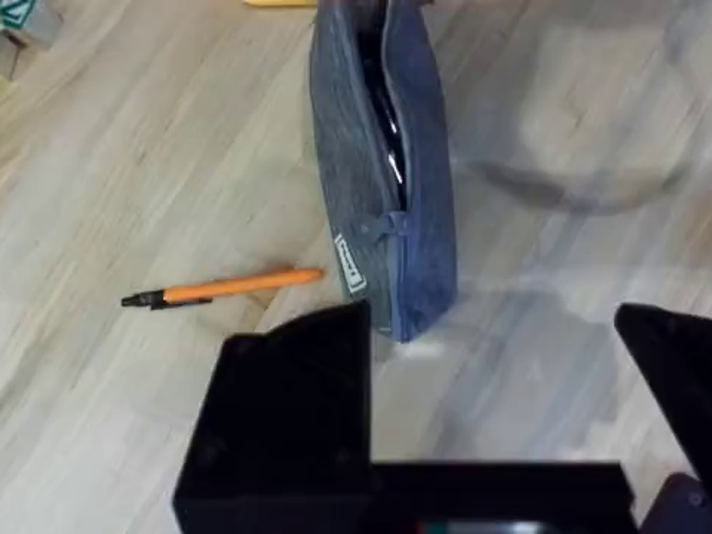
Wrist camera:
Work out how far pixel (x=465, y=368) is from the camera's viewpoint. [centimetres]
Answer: 37.0 cm.
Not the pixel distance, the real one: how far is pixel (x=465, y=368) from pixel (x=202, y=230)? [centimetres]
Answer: 21.4 cm.
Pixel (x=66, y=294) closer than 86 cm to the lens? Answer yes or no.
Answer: Yes.
